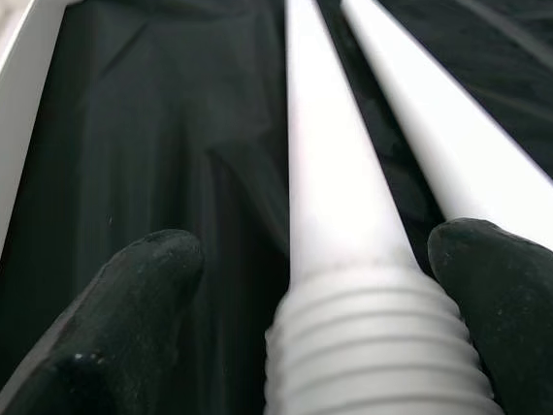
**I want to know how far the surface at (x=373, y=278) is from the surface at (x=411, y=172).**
0.089 meters.

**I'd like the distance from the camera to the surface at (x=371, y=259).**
0.095 meters.

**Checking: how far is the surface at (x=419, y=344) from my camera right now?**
0.075 meters.

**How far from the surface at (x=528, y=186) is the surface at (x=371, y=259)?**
0.067 meters.

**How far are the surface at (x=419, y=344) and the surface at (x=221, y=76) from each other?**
0.172 meters.

